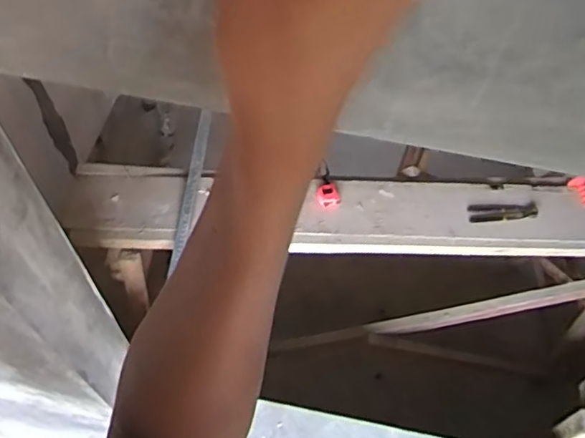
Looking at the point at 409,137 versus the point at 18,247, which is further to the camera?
the point at 18,247

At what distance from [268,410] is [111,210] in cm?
76.6

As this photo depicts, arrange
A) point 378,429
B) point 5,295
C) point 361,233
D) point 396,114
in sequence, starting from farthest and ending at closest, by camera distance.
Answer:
point 361,233
point 378,429
point 5,295
point 396,114

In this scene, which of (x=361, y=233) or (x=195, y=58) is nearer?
(x=195, y=58)

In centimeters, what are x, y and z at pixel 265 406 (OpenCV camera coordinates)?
(-7.2, 50.0, 150.2)

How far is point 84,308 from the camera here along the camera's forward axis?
1.012m

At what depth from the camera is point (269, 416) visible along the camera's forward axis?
4.825 feet

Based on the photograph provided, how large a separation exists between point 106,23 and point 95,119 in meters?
2.343

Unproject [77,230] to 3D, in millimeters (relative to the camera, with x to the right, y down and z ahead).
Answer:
(-658, 36, 1719)

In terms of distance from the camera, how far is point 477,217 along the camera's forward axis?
5.909ft

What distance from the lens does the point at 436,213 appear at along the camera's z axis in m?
1.774

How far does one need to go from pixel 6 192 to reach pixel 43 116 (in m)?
1.868

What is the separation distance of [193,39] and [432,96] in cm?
14.1

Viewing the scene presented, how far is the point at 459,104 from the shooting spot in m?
0.327

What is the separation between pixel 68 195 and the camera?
1.771 meters

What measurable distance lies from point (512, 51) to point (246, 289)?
0.182m

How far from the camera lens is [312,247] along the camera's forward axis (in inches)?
68.71

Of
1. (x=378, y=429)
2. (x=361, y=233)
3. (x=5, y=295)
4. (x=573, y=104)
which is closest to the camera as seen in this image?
(x=573, y=104)

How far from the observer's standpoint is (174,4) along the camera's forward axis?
302 millimetres

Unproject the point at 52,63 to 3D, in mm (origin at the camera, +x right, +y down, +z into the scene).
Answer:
(-154, -100, 360)

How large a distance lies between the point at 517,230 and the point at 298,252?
702 mm

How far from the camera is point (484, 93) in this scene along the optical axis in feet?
1.027
